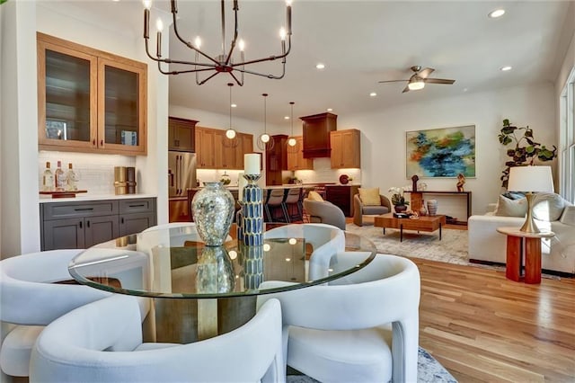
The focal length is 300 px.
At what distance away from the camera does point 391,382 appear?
1.18 meters

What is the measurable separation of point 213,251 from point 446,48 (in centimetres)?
447

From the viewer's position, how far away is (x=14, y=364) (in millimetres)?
1203

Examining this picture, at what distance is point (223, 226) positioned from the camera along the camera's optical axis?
169 cm

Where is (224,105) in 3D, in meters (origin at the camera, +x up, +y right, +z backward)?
(2.13, -1.57, -7.45)

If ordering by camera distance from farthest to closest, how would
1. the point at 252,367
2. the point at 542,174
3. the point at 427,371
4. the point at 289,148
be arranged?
the point at 289,148
the point at 542,174
the point at 427,371
the point at 252,367

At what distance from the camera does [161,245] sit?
1.84 metres

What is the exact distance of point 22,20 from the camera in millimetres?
2279

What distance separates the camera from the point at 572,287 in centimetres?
289

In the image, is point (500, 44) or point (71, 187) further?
point (500, 44)

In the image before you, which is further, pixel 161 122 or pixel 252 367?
pixel 161 122

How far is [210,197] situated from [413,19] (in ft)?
10.9

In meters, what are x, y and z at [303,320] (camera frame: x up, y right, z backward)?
(-0.48, 0.06, -1.12)

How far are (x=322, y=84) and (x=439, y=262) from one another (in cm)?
382

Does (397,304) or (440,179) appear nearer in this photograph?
(397,304)

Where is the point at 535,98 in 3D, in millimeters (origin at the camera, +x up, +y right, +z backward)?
(1883, 5031, -6070)

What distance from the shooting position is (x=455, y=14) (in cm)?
341

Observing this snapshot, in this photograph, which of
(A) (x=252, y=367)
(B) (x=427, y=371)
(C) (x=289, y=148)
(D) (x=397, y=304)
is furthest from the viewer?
(C) (x=289, y=148)

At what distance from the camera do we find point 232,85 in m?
5.85

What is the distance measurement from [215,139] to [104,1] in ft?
16.1

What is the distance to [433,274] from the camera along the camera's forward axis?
3322mm

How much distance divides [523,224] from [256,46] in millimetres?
3940

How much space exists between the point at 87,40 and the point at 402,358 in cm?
408
